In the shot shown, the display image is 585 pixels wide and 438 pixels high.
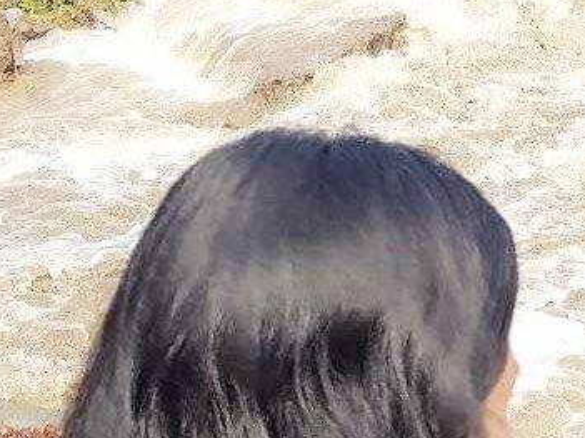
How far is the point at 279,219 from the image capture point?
1015 millimetres

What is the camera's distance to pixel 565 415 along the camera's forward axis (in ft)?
19.7

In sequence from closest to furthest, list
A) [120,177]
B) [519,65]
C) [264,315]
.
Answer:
[264,315]
[120,177]
[519,65]

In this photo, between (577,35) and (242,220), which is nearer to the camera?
(242,220)

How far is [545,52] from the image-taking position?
12589 mm

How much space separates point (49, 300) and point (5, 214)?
1903 mm

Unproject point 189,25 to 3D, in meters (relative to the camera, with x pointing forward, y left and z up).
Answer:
(14.60, 1.17, 2.22)

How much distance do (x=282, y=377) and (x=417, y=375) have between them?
10 cm

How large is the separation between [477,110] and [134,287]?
10183 mm

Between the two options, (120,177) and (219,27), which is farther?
(219,27)

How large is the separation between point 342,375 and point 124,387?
0.61 ft

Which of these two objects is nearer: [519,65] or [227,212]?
[227,212]

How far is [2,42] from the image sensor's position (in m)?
13.0

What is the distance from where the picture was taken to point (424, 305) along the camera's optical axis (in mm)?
998

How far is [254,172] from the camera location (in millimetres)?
1054

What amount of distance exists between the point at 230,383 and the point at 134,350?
95 millimetres

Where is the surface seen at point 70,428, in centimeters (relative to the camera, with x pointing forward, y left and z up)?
(110, 18, -17)

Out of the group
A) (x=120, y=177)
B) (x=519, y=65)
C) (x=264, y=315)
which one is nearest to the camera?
(x=264, y=315)

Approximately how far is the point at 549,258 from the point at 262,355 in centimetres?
714

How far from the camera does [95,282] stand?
8169mm

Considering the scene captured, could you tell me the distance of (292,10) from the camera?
1454cm

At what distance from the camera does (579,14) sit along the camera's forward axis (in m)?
13.2

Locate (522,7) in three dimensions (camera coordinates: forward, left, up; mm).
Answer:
(13951, -2585, 2389)
